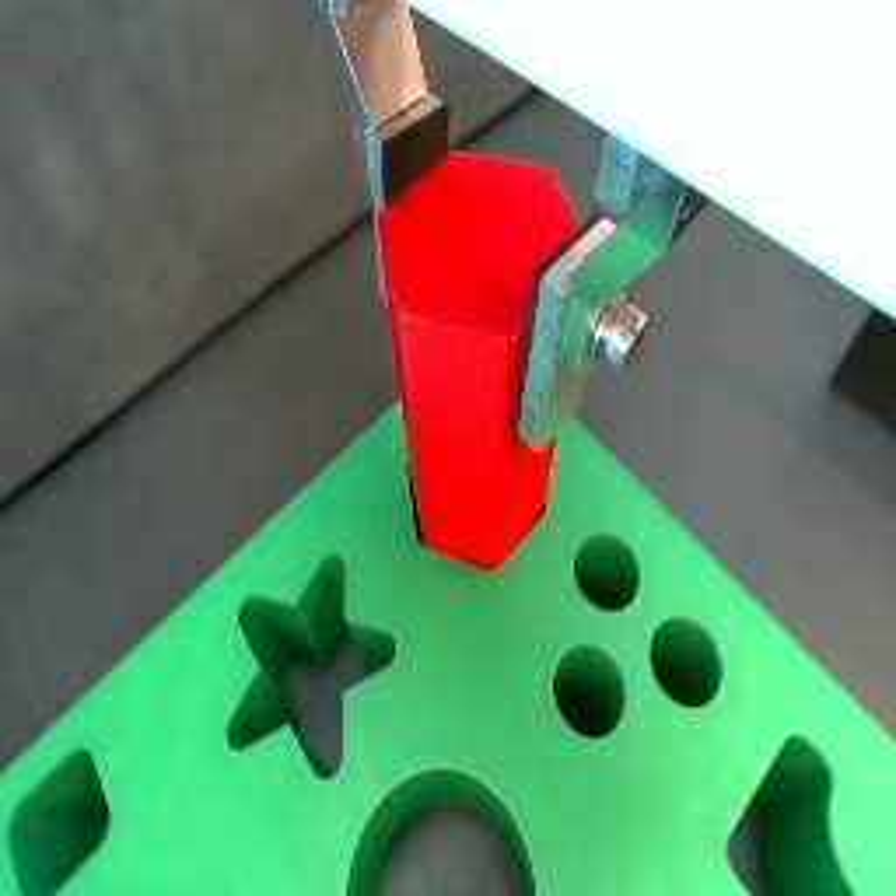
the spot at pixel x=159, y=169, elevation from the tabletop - 5.9 centimetres
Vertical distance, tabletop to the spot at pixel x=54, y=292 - 4.6 centimetres
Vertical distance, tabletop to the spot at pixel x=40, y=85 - 9.8 centimetres
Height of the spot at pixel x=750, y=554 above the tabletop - 0.0 centimetres
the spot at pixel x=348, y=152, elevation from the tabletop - 2.6 centimetres
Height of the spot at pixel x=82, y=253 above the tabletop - 5.0 centimetres
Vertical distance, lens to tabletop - 22.5 centimetres
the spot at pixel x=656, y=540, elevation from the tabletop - 4.8 centimetres
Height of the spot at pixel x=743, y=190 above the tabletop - 17.8 centimetres
